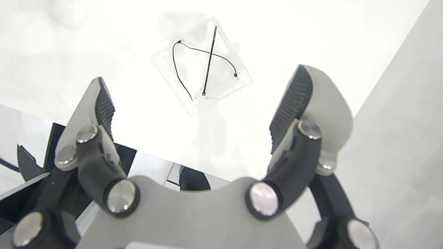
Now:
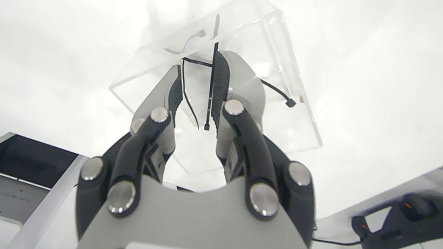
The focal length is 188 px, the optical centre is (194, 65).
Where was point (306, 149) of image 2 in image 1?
[267, 113]
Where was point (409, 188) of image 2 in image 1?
out of view
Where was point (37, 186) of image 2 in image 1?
hidden
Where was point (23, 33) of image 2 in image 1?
[98, 55]
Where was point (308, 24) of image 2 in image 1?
[237, 31]
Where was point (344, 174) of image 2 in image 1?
hidden
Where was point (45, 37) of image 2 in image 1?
[108, 55]
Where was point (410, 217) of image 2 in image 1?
out of view
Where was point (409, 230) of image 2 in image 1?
out of view
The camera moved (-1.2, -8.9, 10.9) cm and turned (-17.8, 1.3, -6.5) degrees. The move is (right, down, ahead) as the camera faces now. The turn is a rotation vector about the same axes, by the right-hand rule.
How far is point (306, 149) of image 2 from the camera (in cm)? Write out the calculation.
In image 1: (267, 113)
Lens distortion: small
With the camera's turn undone = (267, 113) rotated by (17.8, -1.3, 6.5) degrees = (257, 61)
Shift in y = 61 - 149 = -88 px
Pixels from centre = 61 - 65 = -4 px
Depth = (focal length · move down - pixels from centre · move ahead) / shift = (188 · (-8.9) - (-4) · 10.9) / (-88) = (-1673.2 - (-43.6)) / (-88) = -1629.6 / (-88) = 18.5 cm
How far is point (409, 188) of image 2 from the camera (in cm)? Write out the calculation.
In image 1: out of view, so can't triangulate
Depth by eye ≈ 136.3 cm
